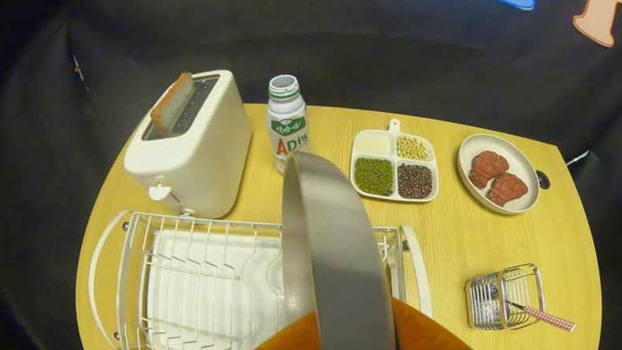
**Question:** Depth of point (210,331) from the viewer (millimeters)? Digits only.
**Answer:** 281

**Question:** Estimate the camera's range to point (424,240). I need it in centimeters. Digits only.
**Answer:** 36.1

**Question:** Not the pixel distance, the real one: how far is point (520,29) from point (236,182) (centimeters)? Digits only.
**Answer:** 67.5

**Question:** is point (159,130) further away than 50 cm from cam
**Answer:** No.

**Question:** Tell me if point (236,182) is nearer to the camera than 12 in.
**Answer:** No.

